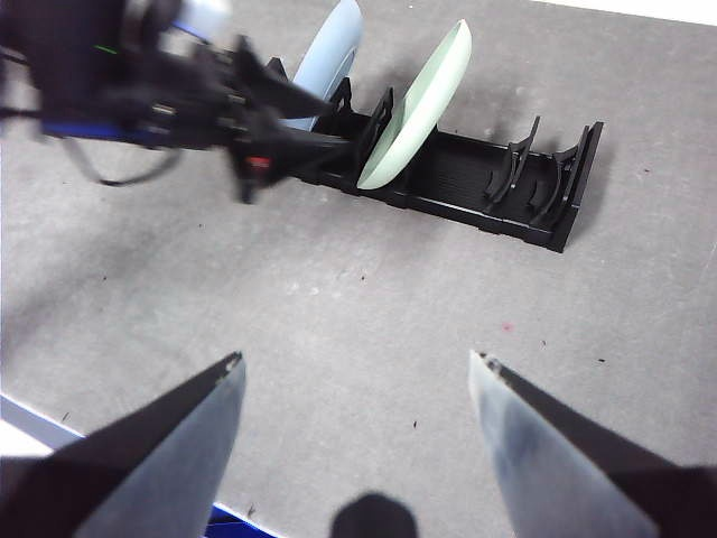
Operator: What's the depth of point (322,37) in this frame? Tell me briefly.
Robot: 47.8 centimeters, roughly.
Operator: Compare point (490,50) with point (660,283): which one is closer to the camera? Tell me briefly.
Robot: I'd say point (660,283).
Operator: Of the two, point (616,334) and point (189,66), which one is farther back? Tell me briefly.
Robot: That would be point (616,334).
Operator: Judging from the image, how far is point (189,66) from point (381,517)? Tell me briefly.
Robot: Just about 35.2 centimeters.
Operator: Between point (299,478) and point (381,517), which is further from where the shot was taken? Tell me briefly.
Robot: Point (299,478) sits farther back.
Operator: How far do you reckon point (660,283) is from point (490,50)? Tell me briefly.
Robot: About 39.3 centimeters.
